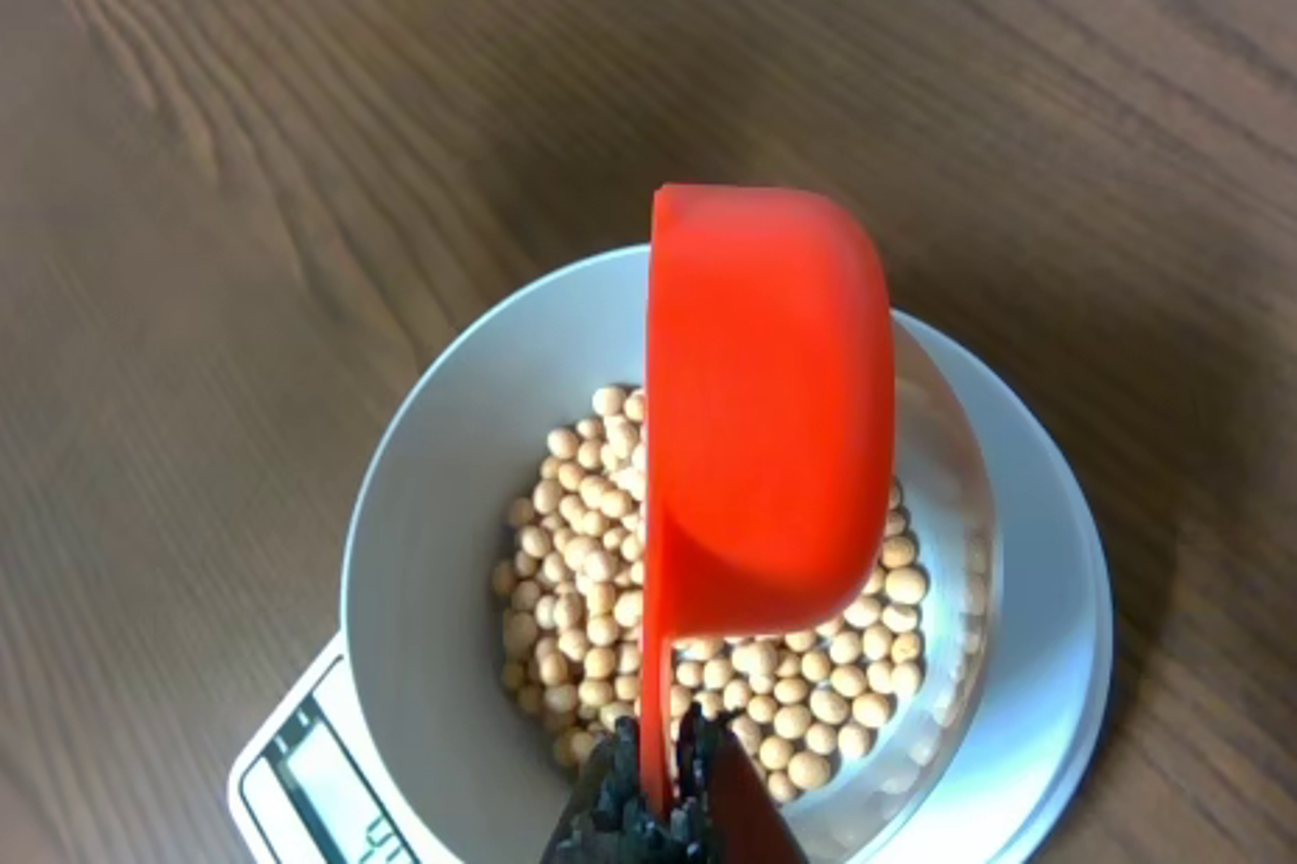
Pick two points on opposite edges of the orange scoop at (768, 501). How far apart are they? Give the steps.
Physical size: about 2.8 cm
Edge pixels: (647, 500), (884, 503)
Size in pixels = sqrt((884 - 647)^2 + (503 - 500)^2) = 237 px
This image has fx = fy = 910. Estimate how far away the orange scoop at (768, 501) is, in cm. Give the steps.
Distance from the camera = focal length * physical size / size in pixels = 910 * 2.8 / 237 = 10.8 cm
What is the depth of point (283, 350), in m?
0.312
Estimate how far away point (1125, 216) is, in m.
0.225
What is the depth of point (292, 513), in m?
0.293
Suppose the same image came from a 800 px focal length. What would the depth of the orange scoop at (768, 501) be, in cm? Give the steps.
Distance from the camera = focal length * physical size / size in pixels = 800 * 2.8 / 237 = 9.5 cm
